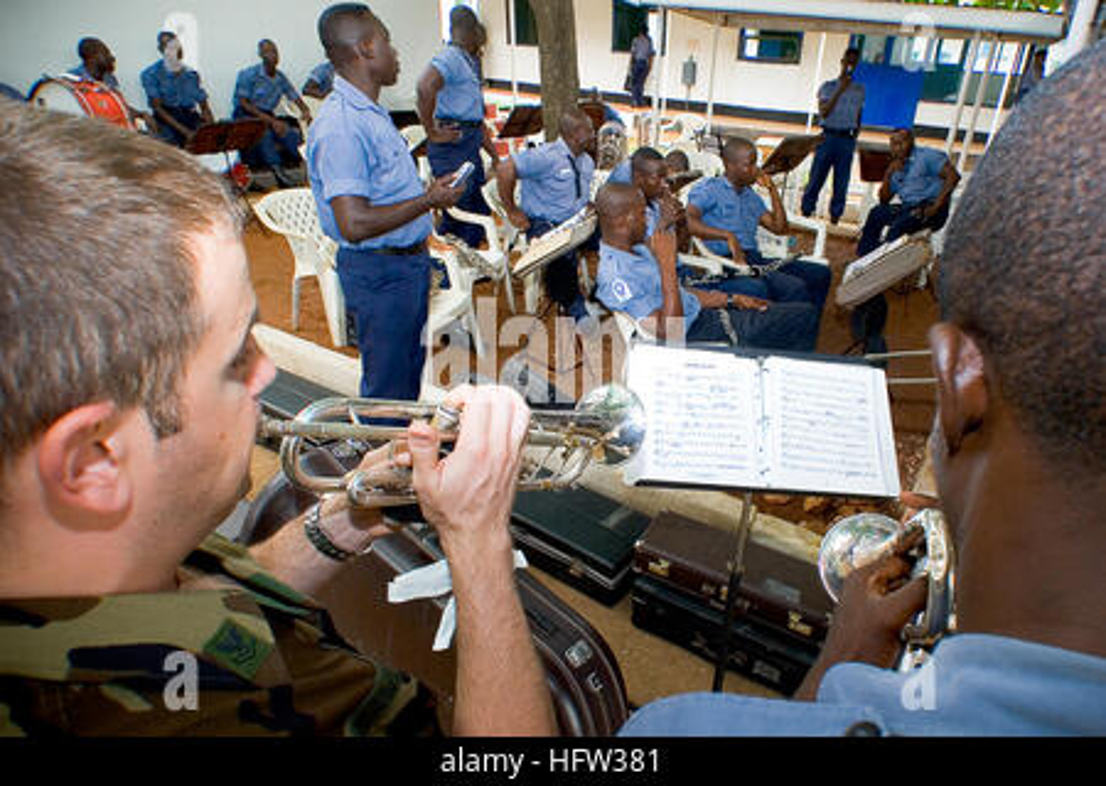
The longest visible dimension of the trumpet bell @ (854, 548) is 11.9 centimeters.
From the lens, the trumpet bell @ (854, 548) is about 98.6 centimeters away.
